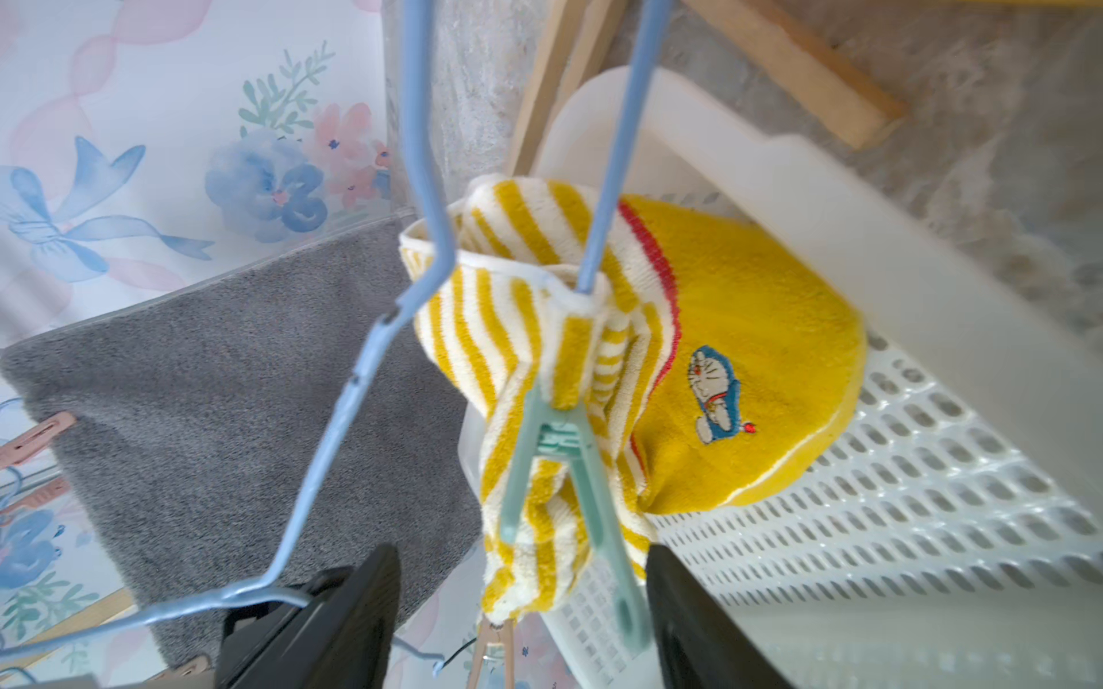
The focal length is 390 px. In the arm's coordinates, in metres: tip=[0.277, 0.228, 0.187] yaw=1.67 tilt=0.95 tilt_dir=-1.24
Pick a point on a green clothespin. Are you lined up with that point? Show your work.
Green clothespin: pixel (557, 434)
Spot straight below the gripper: (790, 359)
Gap right in the picture ~ -0.021 m
Gap up in the picture ~ 0.008 m (measured in the arm's xy plane; from this camera angle, the point appears below the landing spot)
Picture right, in the arm's axes = (cos(yaw), sin(yaw)) = (cos(1.67), sin(1.67)) = (-0.099, 0.995)
Picture up, in the arm's axes = (-sin(yaw), cos(yaw)) = (-0.995, -0.099)
Move = gap right * picture right + gap up * picture up = -0.021 * (-0.099, 0.995) + 0.008 * (-0.995, -0.099) = (-0.006, -0.022) m
New position = tip + move = (0.277, 0.228) + (-0.006, -0.022) = (0.271, 0.206) m
Length of the move = sqrt((-0.006)**2 + (-0.022)**2) = 0.023 m
Lined up (within 0.02 m)? 0.023 >= 0.02, so no
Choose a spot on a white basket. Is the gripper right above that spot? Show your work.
White basket: pixel (917, 570)
Spot straight below the gripper: (790, 359)
Gap right in the picture ~ 0.074 m
Gap up in the picture ~ -0.089 m
Picture right, in the arm's axes = (cos(yaw), sin(yaw)) = (cos(1.67), sin(1.67)) = (-0.099, 0.995)
Picture up, in the arm's axes = (-sin(yaw), cos(yaw)) = (-0.995, -0.099)
Move = gap right * picture right + gap up * picture up = 0.074 * (-0.099, 0.995) + (-0.089) * (-0.995, -0.099) = (0.081, 0.082) m
New position = tip + move = (0.277, 0.228) + (0.081, 0.082) = (0.358, 0.310) m
Length of the move = sqrt(0.081**2 + 0.082**2) = 0.115 m
Lined up (within 0.02 m)? 0.115 >= 0.02, so no
